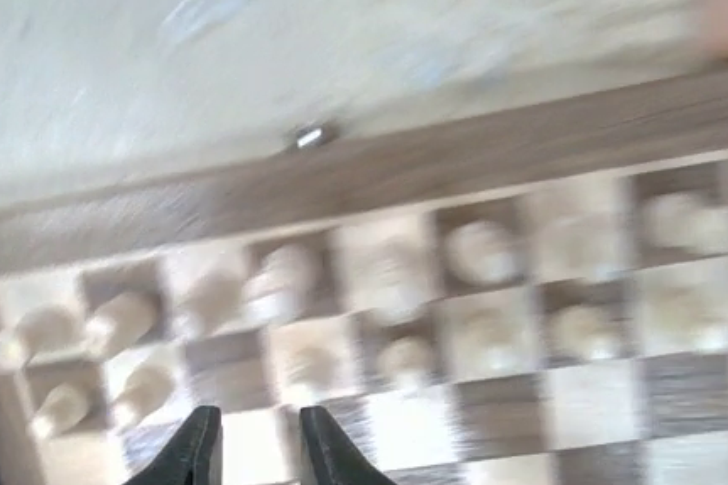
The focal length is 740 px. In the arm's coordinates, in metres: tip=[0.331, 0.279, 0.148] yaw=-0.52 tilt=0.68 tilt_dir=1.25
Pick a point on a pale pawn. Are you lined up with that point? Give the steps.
Pale pawn: at (63, 409)
Going straight down, the gripper lands at: (313, 319)
Error right in the image ~ -0.091 m
Error up in the image ~ -0.036 m
Image right, in the arm's axes = (cos(yaw), sin(yaw)) = (cos(-0.52), sin(-0.52)) = (0.868, -0.497)
Image up, in the arm's axes = (-sin(yaw), cos(yaw)) = (0.497, 0.868)
Move = error right * image right + error up * image up = -0.091 * (0.868, -0.497) + (-0.036) * (0.497, 0.868) = (-0.097, 0.014) m
Target = tip + move = (0.331, 0.279) + (-0.097, 0.014) = (0.234, 0.293) m
Length of the move = sqrt((-0.097)**2 + 0.014**2) = 0.098 m
Lined up (within 0.02 m)? 0.098 >= 0.02, so no
